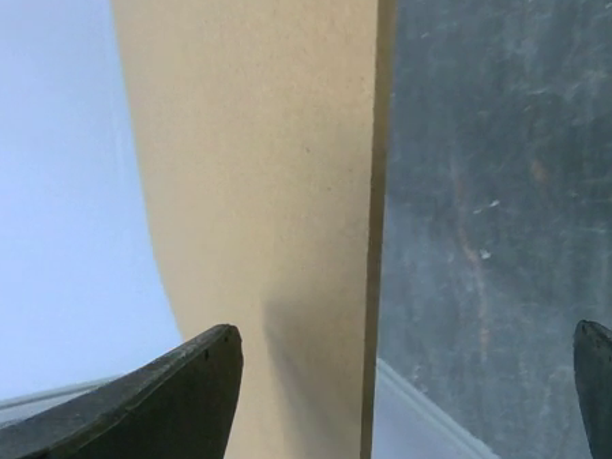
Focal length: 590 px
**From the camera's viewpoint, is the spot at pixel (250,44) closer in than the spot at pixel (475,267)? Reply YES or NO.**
YES

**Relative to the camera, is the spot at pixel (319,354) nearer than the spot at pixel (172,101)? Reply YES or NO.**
YES

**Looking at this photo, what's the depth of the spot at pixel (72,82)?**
66.6cm

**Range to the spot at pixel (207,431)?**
12.5cm

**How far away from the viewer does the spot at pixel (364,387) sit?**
12.3cm

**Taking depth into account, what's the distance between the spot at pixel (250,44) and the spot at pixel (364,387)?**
9.0cm

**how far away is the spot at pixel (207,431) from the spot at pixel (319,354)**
3.1cm

